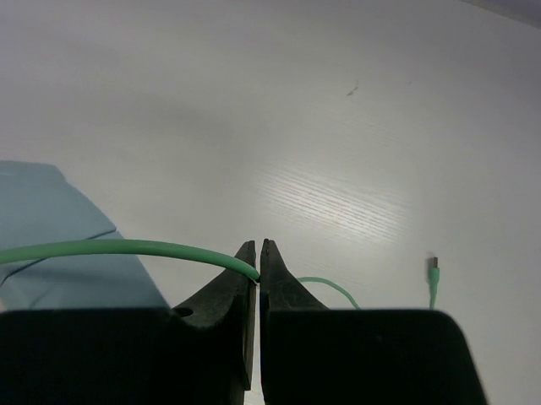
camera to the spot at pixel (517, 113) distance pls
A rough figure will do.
~0.44 metres
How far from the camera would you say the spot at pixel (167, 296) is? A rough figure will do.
~0.37 metres
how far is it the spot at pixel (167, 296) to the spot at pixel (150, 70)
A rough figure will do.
~0.27 metres
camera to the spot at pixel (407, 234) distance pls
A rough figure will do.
~0.40 metres
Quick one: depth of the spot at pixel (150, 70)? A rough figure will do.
~0.41 metres
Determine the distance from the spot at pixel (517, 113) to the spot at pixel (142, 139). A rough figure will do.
~0.48 metres
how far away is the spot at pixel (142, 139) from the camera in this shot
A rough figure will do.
~0.39 metres
